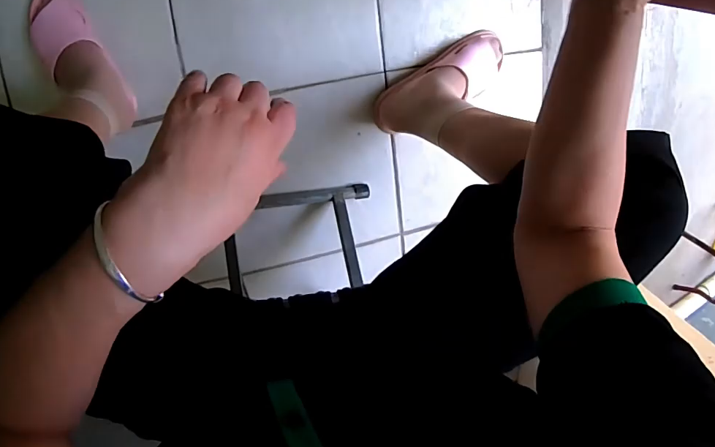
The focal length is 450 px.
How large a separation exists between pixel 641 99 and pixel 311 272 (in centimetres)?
82.7

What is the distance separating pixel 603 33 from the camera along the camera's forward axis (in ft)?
0.814

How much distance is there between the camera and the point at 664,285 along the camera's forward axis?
128.9cm

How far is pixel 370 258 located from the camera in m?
0.879

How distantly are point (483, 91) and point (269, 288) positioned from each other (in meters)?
0.525

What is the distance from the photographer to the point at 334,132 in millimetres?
727

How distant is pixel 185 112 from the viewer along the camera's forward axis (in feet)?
0.806

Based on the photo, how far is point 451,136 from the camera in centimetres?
58.4

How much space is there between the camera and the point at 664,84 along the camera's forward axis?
34.54 inches

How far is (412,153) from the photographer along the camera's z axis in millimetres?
773

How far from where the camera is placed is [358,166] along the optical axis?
761mm

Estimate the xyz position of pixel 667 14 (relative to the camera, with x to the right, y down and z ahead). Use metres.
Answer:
(0.724, -0.465, 0.778)

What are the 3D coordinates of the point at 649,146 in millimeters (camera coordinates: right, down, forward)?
(314, -74, 405)

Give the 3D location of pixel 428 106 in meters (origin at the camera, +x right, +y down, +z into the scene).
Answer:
(0.102, -0.167, 0.622)

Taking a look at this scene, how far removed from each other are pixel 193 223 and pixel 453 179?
65.8cm

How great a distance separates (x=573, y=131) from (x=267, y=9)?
1.589 feet
